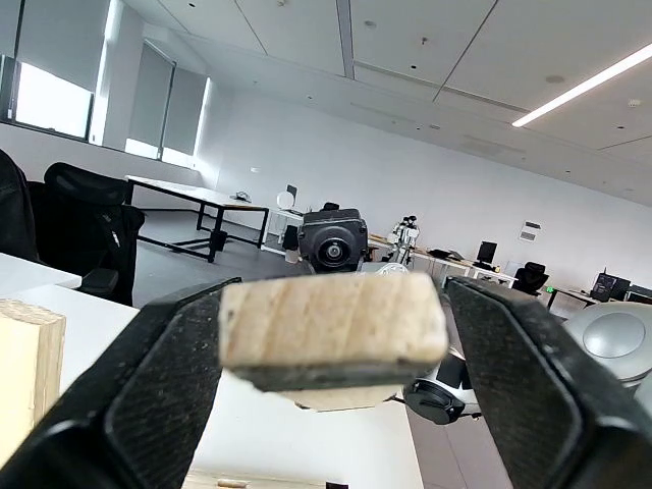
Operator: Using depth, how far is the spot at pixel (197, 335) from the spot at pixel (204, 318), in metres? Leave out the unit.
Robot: 0.004
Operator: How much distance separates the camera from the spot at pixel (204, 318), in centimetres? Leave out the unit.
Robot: 7.4
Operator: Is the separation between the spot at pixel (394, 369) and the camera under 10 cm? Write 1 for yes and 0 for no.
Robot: 1
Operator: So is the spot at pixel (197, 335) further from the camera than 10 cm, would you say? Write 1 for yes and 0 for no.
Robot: 0
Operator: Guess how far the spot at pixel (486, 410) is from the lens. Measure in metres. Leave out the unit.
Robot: 0.073
